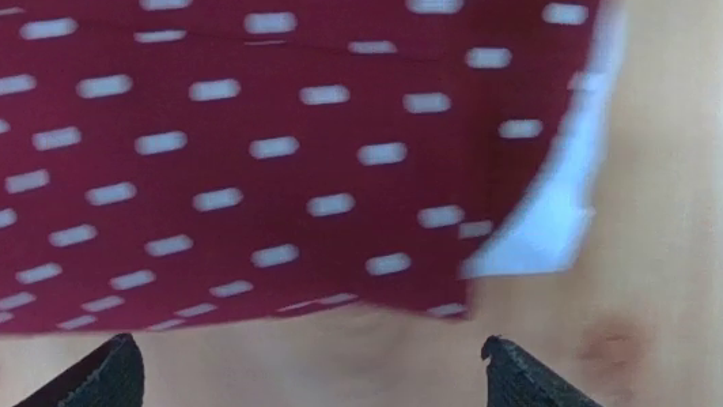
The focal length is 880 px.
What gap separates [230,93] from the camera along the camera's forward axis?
0.514ft

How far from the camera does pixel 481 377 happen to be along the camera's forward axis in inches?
6.79

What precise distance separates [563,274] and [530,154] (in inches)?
0.96

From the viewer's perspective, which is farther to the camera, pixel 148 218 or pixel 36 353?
pixel 36 353

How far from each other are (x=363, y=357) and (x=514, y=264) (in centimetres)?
3.7

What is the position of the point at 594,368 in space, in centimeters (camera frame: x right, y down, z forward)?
(4.4, 3.1, 16.6)

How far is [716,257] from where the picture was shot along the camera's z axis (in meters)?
0.155

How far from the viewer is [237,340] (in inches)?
7.27

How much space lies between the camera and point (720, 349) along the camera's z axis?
15.9 centimetres

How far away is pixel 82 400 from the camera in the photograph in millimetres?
113

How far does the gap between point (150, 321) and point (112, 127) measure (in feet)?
0.130

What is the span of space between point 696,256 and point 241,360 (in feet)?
0.302

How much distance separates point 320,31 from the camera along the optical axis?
152 mm

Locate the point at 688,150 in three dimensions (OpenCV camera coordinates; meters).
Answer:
(0.055, -0.009, 0.152)

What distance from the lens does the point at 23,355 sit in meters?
0.201

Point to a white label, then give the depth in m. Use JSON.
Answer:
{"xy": [552, 215], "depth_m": 0.159}
